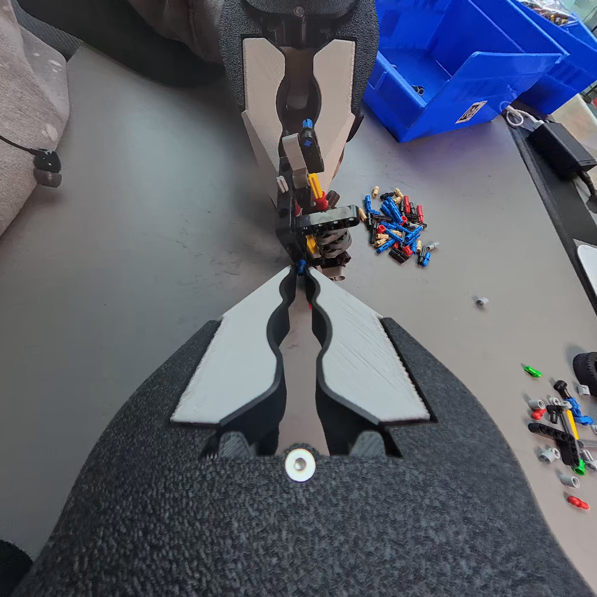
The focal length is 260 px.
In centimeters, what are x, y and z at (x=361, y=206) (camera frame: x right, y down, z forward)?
(6.3, -9.1, 26.0)

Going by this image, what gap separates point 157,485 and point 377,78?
393 millimetres

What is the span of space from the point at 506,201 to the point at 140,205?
43.0 cm

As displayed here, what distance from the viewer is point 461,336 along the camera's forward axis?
23.3 cm

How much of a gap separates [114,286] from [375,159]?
0.934 feet

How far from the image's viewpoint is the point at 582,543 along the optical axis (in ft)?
0.619

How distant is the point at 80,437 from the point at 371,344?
149mm

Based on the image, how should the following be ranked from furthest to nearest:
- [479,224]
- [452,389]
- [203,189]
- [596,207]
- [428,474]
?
[596,207], [479,224], [203,189], [452,389], [428,474]

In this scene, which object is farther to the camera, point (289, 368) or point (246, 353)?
point (289, 368)

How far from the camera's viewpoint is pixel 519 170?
0.398 meters

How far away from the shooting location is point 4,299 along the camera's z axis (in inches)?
5.69

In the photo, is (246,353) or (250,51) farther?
(250,51)

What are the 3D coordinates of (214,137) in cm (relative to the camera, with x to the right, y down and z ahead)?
(-7.6, -14.5, 23.7)

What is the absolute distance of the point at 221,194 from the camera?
0.215 m

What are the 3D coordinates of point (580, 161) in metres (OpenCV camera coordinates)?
(0.458, -0.222, 0.418)

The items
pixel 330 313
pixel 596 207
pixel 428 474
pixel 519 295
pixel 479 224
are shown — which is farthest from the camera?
pixel 596 207

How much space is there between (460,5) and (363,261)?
514 millimetres

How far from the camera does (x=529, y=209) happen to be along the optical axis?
0.361 metres

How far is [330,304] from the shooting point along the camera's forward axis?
10.4cm

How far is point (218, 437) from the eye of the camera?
62 millimetres

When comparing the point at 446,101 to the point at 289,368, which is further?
the point at 446,101

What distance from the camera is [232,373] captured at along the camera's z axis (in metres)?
0.076

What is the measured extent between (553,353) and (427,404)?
29.5cm
